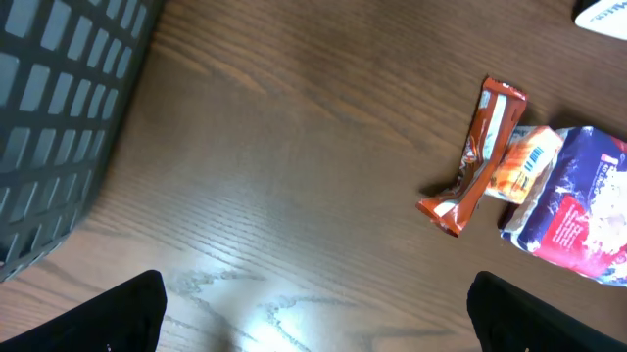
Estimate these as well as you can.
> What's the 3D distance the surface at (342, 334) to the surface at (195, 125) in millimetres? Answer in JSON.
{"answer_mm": 279}
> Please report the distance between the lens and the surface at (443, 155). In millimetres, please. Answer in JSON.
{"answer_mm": 346}
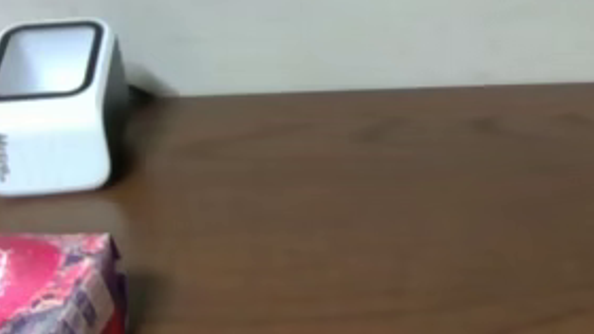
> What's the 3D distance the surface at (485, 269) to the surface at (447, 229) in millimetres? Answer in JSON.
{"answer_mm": 45}
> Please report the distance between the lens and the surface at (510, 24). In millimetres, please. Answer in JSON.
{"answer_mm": 568}
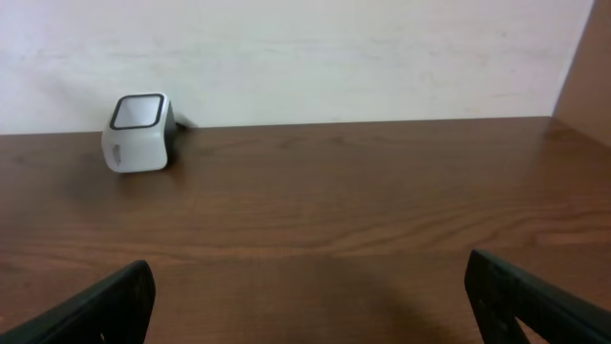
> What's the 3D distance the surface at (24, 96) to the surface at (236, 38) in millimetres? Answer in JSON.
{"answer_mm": 413}
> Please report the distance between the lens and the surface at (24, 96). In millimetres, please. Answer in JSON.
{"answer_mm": 567}
